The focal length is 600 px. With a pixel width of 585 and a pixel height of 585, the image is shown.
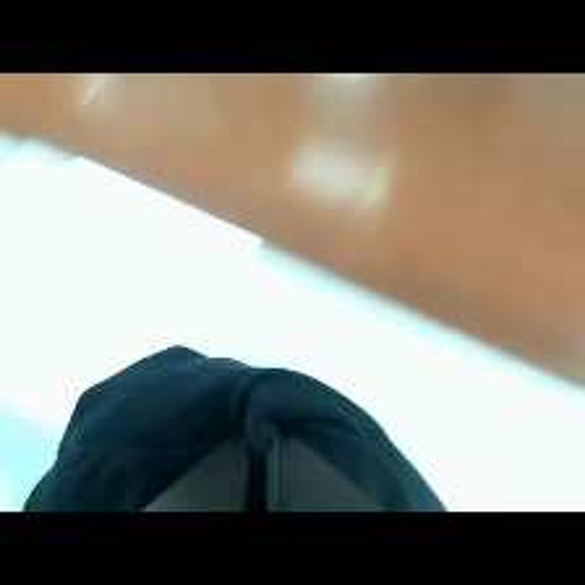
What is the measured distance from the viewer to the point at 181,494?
136 mm

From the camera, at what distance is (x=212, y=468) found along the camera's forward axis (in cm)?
15.3

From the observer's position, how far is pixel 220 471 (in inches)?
5.96
